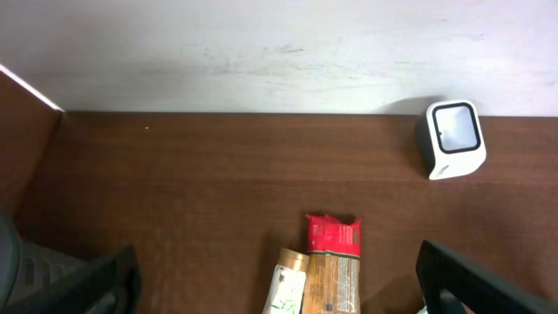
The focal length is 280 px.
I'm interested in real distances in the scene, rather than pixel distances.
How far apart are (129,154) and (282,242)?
359 millimetres

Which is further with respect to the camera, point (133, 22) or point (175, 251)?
point (175, 251)

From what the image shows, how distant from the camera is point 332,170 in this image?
0.55 metres

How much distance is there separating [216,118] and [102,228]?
302mm

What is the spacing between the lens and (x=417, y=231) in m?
0.49

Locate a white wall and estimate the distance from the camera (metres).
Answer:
(261,52), 0.456 metres

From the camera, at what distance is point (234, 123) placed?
0.60 m

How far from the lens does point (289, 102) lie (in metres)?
0.58

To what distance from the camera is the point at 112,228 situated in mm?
513

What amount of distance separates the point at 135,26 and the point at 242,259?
40.3 centimetres

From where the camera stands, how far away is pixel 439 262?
0.08 meters

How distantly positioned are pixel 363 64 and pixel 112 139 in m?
0.52

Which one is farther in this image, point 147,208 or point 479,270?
point 147,208

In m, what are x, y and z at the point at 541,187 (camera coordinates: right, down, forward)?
(0.482, 0.055, 0.515)

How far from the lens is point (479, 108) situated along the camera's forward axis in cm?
56.4

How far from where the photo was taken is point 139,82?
535 millimetres

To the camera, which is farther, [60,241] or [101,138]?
[101,138]

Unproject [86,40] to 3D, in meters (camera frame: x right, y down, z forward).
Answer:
(-0.307, -0.187, 0.445)
